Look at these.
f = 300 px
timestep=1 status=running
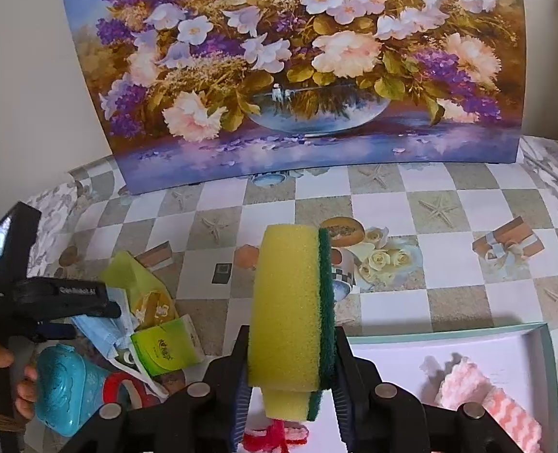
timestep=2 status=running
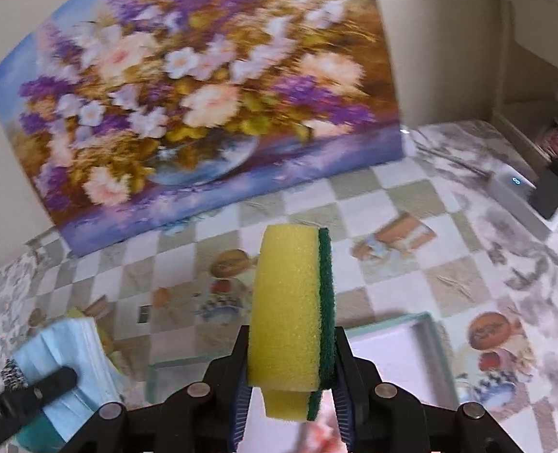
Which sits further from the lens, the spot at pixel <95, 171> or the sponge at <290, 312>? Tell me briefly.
Probably the spot at pixel <95, 171>.
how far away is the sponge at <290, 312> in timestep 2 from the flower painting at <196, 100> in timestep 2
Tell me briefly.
About 33.1 centimeters, straight-line.
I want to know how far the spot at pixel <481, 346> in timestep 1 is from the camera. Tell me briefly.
Roughly 20.5 centimeters.
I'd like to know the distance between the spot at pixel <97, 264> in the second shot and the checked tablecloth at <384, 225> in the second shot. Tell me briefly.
45.5 centimeters
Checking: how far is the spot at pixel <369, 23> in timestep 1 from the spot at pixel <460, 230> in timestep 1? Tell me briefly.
I get 25.0 centimeters.
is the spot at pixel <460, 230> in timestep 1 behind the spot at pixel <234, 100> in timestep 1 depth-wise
nope
